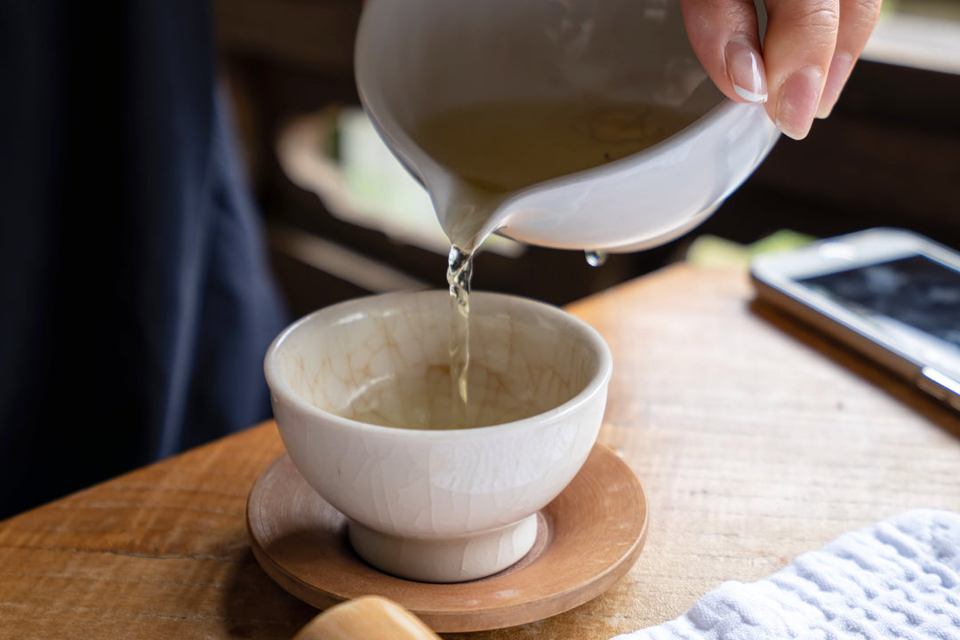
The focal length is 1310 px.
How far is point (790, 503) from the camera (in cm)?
31.4
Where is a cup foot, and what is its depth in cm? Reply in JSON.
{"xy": [445, 552], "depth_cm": 27.6}
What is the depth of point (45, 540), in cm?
29.5
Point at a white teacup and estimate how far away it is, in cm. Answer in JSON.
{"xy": [441, 467], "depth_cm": 25.9}
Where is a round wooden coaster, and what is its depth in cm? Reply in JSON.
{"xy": [492, 602], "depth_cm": 26.1}
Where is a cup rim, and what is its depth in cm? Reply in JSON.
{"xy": [436, 433], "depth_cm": 25.9}
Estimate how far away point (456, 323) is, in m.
0.316
